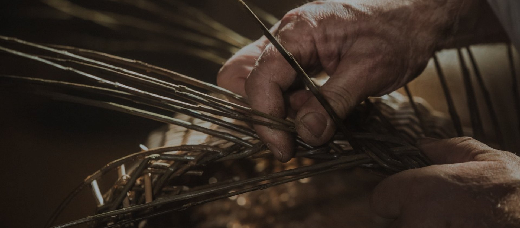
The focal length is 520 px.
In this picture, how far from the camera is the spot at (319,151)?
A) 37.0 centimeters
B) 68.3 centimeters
A
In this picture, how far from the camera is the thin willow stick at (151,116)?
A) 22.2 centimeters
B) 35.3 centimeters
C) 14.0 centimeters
B
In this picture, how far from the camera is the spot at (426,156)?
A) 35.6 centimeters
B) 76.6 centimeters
A
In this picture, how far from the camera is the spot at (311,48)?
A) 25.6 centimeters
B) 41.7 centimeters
B
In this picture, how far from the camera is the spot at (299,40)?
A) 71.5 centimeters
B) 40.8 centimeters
B
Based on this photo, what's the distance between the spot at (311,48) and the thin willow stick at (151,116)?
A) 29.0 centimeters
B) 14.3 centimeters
B
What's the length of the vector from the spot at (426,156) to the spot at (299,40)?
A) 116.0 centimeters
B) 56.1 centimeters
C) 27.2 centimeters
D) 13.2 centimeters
D
